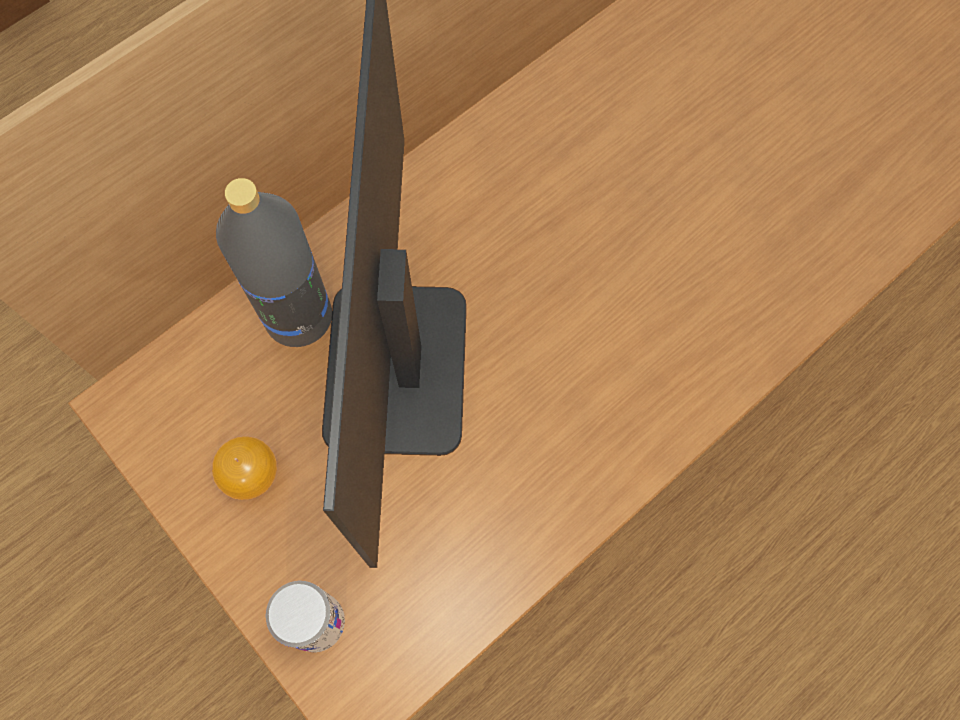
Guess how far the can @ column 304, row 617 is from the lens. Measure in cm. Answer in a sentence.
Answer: The camera sees the can @ column 304, row 617 at a depth of 96.3 centimeters.
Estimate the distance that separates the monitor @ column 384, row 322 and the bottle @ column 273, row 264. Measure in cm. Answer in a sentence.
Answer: The distance separating the monitor @ column 384, row 322 and the bottle @ column 273, row 264 is roughly 13.1 centimeters.
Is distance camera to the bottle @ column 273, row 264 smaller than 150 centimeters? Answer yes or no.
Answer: Yes
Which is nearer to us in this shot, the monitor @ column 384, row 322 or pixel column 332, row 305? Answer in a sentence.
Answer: In this photo, of the monitor @ column 384, row 322 and pixel column 332, row 305, the one closer to the camera is the monitor @ column 384, row 322.
